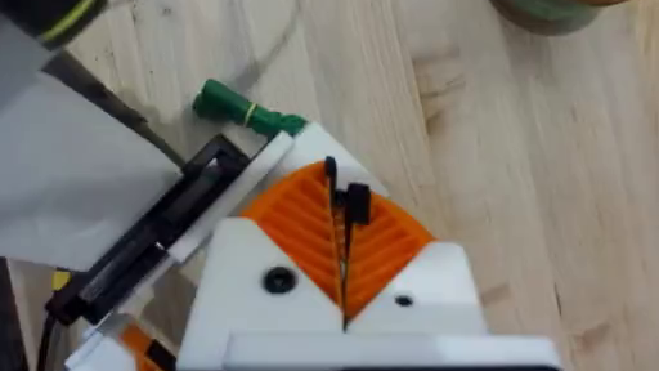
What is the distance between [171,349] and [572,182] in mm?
384

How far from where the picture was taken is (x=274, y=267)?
5.73 inches

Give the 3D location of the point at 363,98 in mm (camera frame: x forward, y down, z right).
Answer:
(411, -77, 30)

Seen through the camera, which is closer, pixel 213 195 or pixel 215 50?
pixel 213 195

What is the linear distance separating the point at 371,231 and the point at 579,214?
346mm

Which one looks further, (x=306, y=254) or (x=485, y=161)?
(x=485, y=161)

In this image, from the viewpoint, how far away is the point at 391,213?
0.18m

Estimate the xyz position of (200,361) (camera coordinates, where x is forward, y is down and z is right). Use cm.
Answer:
(11.6, 4.2, -3.1)

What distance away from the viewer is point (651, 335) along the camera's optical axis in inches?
17.80

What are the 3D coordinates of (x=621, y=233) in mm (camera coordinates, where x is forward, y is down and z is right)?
(447, 46, 277)

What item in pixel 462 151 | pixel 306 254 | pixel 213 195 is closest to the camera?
pixel 306 254

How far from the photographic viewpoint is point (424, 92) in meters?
0.42

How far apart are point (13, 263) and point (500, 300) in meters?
0.41

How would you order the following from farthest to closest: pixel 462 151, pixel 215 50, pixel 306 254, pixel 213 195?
pixel 462 151
pixel 215 50
pixel 213 195
pixel 306 254

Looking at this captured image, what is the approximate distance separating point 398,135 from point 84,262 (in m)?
0.29

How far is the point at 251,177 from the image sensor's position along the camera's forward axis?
20.4cm

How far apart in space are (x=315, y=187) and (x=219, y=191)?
0.05 meters

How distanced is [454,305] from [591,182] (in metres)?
0.37

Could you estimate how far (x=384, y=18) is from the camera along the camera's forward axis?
0.41 metres

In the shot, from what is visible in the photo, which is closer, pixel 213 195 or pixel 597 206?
pixel 213 195

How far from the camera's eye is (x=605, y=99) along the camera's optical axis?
444 millimetres

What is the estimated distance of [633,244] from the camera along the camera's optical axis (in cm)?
44.9

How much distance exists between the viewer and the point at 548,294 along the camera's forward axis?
17.21 inches
